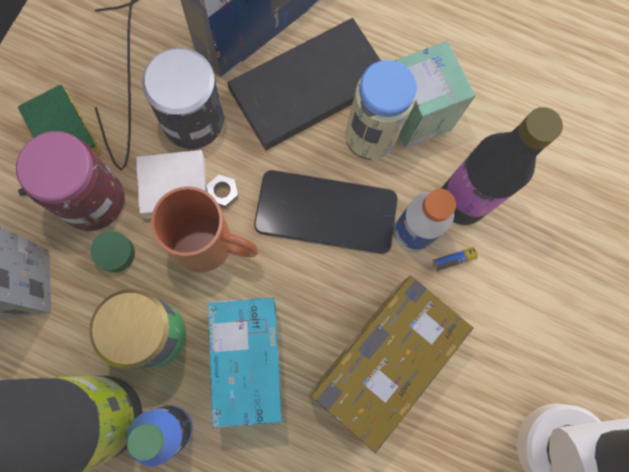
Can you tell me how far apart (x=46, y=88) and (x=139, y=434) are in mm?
434

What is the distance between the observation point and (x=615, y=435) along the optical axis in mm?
521

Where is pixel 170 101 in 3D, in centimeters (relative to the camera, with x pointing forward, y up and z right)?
(61.5, 13.6, -14.6)

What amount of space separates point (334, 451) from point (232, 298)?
20.0cm

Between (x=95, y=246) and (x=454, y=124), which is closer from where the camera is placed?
(x=95, y=246)

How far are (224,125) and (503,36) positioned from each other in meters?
0.37

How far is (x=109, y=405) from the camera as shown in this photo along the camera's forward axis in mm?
546

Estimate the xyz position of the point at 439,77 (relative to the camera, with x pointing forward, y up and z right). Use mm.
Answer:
(647, 168, 132)

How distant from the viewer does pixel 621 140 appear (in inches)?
29.46

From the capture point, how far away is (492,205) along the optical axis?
2.069ft

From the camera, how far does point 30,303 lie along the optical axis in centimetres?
61.8

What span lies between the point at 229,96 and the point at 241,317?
0.924ft

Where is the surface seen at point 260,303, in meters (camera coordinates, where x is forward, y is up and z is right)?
(0.616, -0.069, -0.055)

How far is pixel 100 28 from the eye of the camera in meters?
0.75

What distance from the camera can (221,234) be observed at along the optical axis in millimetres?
603

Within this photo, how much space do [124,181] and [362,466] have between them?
1.372 feet

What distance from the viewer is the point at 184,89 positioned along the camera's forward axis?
0.62 m

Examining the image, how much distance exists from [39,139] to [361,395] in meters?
0.40

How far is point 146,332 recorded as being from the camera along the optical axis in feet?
1.85
